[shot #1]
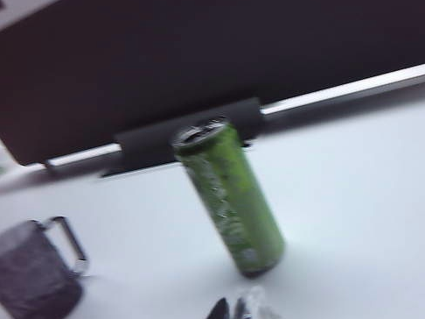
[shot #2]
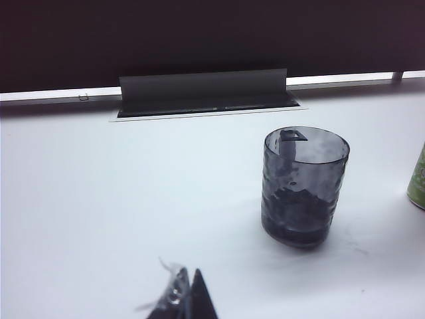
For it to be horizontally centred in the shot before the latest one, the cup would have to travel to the right.
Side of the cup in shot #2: right.
